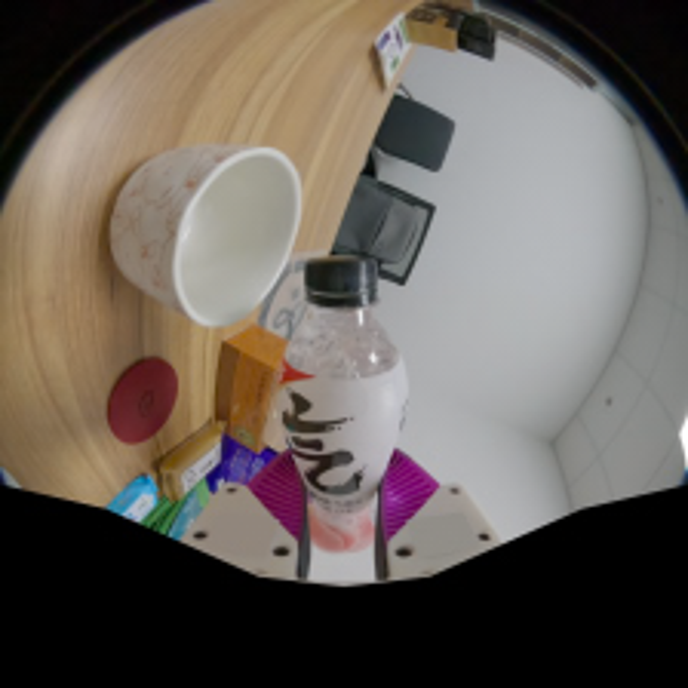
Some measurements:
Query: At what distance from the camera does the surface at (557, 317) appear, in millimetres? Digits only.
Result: 1296
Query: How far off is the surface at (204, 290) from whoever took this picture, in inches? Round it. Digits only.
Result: 5
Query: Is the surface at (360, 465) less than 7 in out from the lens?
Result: Yes.
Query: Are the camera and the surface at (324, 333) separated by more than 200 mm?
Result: No.
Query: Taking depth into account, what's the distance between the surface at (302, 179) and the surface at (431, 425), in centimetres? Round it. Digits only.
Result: 141
